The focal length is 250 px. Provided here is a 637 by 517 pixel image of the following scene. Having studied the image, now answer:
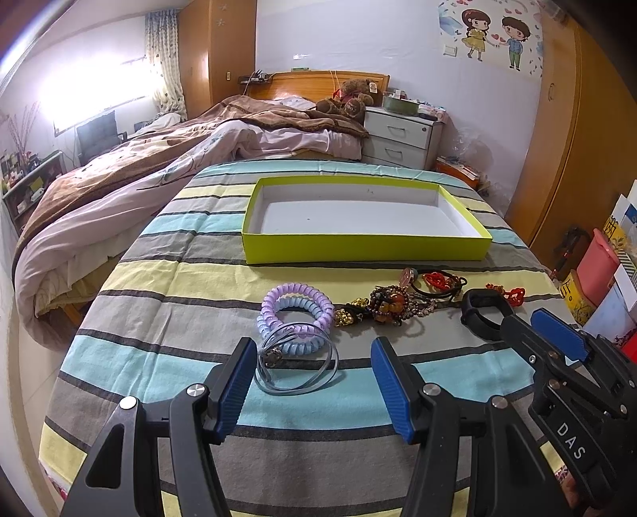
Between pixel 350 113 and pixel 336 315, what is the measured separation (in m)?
1.394

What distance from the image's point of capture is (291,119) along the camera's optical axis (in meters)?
1.027

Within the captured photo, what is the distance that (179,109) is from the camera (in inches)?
75.60

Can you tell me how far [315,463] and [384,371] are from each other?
7.6 centimetres

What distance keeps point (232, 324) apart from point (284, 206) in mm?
190

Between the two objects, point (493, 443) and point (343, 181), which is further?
point (343, 181)

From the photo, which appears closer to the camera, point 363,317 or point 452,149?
point 363,317

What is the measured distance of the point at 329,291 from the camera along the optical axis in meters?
0.213

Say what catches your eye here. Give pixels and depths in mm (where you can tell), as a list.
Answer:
- black wristband (484, 318): 172 mm
- bed (159, 167)
- grey thin bangle (297, 364)
- yellow-green tray (366, 249): 228 mm

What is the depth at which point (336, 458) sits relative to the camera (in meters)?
0.114

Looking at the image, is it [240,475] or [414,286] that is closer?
[240,475]

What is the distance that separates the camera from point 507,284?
226mm

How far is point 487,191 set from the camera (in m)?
1.322

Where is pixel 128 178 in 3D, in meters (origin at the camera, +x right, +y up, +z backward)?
(-0.607, 0.322, -0.570)

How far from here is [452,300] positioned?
20.8cm

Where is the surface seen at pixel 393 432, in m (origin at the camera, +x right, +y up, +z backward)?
(0.048, -0.096, -0.125)

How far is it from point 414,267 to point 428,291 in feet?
0.109

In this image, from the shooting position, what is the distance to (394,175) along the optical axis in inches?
16.80
